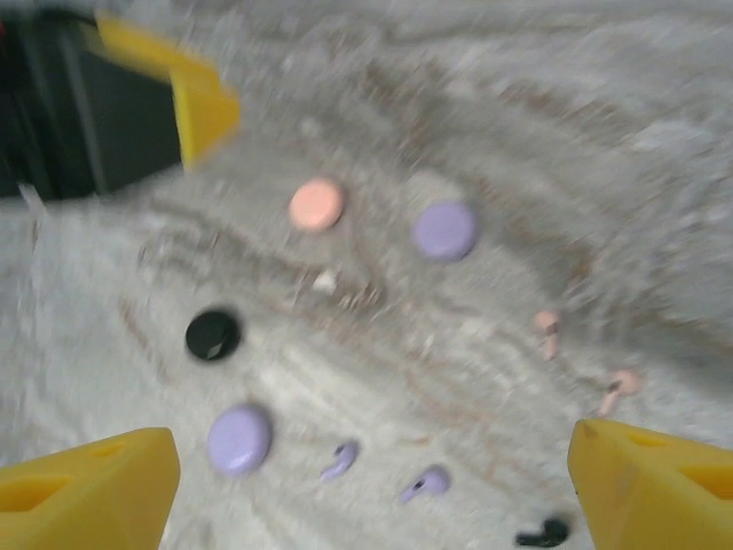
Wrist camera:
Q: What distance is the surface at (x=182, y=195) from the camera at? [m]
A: About 0.485 m
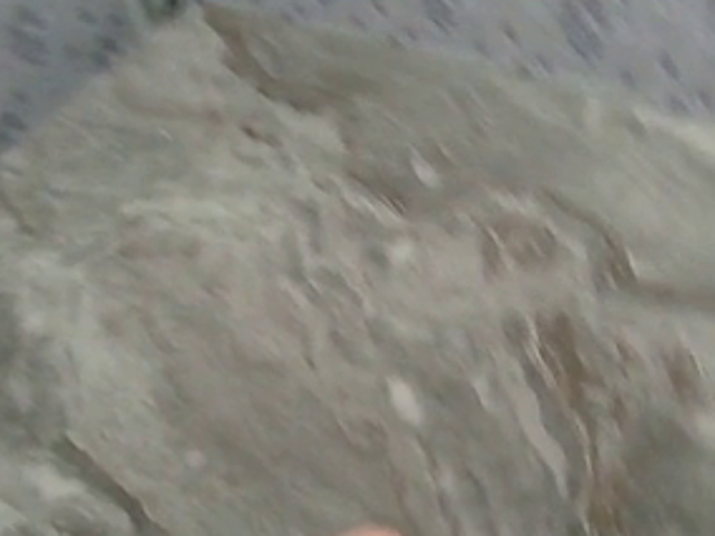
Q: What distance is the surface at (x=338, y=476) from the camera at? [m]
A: About 0.478 m
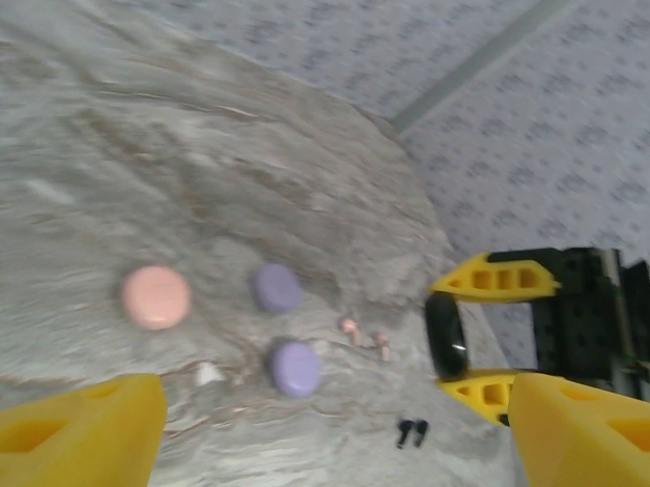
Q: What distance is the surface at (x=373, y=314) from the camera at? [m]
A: About 0.508 m
